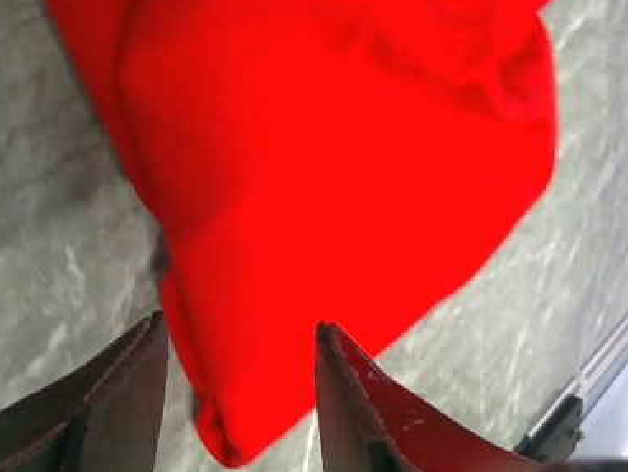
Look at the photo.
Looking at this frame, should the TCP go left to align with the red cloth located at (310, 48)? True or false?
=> false
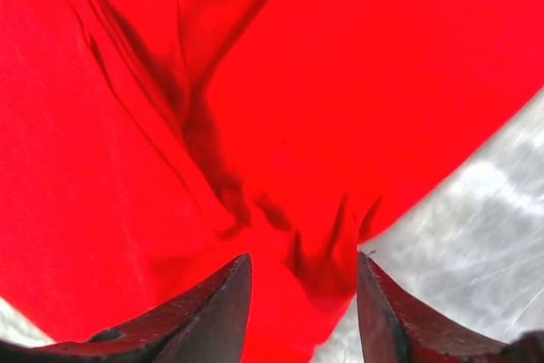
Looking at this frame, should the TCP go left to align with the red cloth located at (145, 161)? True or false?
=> true
